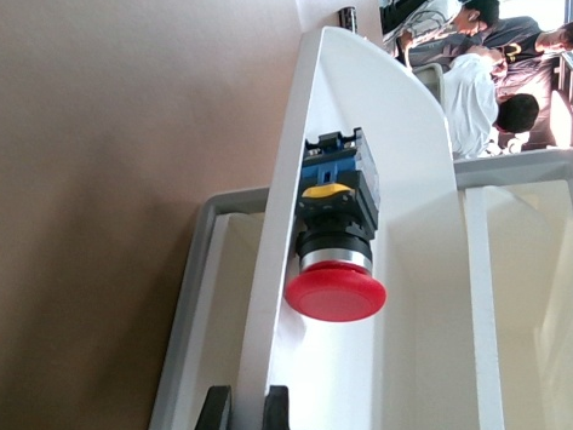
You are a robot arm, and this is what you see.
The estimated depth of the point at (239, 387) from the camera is 0.147 metres.
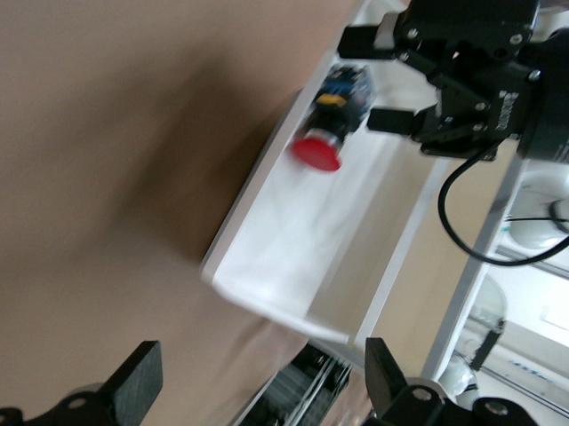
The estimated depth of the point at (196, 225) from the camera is 0.415 metres.
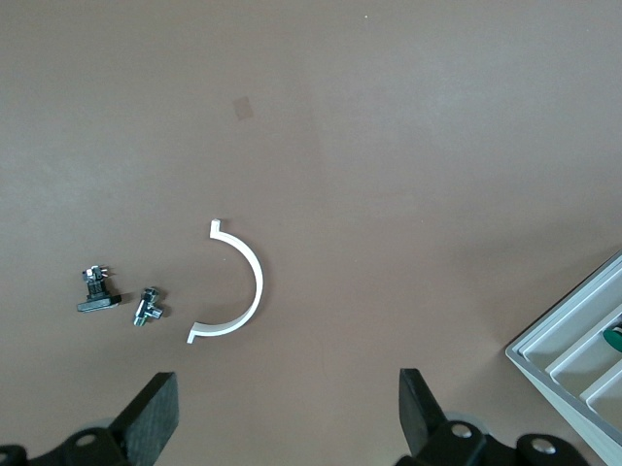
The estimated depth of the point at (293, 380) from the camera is 0.609 metres.
